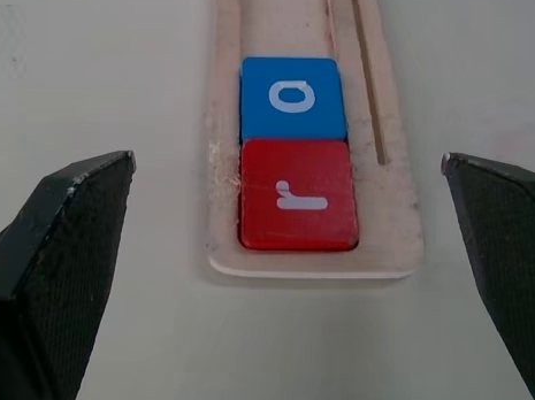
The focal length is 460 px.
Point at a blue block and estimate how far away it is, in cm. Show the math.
Pixel: (291, 95)
Edge pixels: (241, 99), (342, 99)
Size in the image = 342 - 241 = 101 px
True size ≈ 3.1 cm
Depth = focal length · true size / size in the image = 460 · 3.1 / 101 = 14.1 cm
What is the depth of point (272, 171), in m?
0.128
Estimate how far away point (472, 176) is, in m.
0.091
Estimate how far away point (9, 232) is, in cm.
6.4
